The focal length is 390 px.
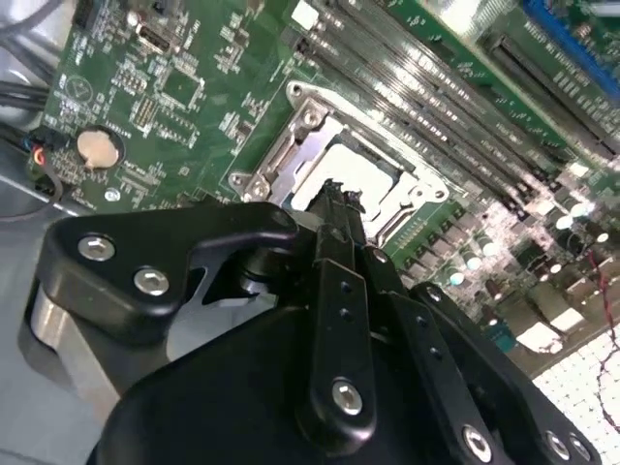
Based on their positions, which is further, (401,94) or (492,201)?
(492,201)

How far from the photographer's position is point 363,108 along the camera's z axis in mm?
183

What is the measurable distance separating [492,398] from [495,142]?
0.460 ft

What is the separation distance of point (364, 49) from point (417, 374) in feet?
0.468

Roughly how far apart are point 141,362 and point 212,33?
0.150 metres

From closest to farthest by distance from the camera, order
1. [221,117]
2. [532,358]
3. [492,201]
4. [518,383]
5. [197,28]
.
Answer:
1. [518,383]
2. [197,28]
3. [221,117]
4. [492,201]
5. [532,358]

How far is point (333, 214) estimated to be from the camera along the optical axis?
13.7cm

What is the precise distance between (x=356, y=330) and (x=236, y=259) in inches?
1.62

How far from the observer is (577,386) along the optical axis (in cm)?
21.0

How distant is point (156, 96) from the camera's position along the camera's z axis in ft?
0.597

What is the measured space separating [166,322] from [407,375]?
4.9 centimetres

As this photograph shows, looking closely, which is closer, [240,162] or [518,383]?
[518,383]

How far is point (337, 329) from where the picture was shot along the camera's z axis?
0.077 m

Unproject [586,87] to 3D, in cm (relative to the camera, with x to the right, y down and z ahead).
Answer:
(13.2, -6.8, 18.0)

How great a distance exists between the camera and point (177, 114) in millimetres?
187

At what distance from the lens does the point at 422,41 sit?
0.537 feet

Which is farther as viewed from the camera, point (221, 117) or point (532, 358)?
point (532, 358)

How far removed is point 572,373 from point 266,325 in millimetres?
219

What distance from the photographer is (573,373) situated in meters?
0.216

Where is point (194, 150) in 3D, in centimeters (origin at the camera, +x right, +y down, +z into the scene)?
(-5.8, -4.1, 19.6)

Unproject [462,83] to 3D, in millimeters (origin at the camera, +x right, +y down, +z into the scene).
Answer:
(71, -68, 176)

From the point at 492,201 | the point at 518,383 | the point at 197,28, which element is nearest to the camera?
the point at 518,383

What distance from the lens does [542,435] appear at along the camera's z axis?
0.253ft
